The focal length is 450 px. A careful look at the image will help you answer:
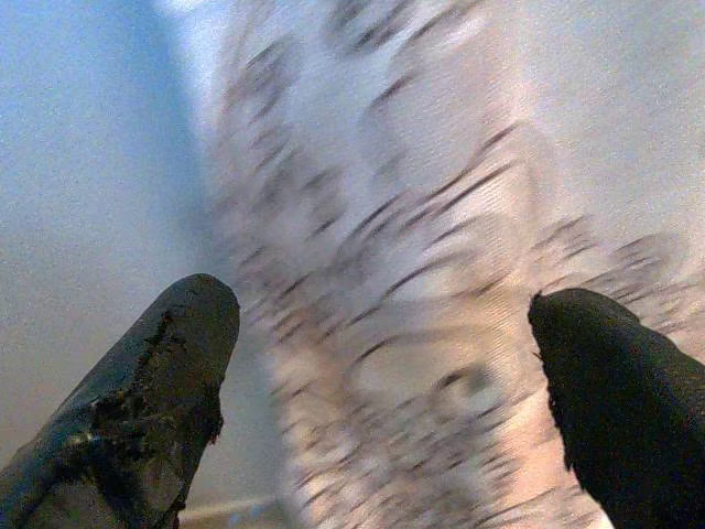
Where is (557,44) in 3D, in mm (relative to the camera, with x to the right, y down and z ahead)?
(53, -56, 115)

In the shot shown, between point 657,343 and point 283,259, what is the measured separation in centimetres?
9.9

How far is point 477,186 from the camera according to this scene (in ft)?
0.380

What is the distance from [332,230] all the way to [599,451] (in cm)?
7.9

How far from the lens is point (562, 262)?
0.152m

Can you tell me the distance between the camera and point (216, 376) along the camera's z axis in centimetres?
8.4

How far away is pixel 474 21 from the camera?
0.337 ft

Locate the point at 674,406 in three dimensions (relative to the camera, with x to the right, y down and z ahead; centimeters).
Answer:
(4.5, 2.0, 6.2)

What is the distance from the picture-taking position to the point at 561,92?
121mm

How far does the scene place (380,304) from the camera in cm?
13.2

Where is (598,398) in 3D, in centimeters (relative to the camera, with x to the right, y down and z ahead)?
(4.3, 2.4, 7.9)

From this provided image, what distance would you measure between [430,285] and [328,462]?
10.0 cm

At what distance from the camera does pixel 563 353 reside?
0.300ft

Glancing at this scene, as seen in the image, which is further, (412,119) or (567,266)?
(567,266)

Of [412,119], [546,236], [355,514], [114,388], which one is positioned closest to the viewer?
[114,388]

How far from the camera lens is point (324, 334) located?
0.493ft

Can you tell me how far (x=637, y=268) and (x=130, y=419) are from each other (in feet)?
0.544

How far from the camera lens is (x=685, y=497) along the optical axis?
0.198 ft

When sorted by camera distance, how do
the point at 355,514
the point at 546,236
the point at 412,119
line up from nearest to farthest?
the point at 412,119, the point at 546,236, the point at 355,514

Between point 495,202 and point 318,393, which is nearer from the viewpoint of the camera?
point 495,202

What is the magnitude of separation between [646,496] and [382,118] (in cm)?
8.9

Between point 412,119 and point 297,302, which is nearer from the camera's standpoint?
point 412,119

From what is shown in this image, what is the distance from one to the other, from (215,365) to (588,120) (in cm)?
12.0
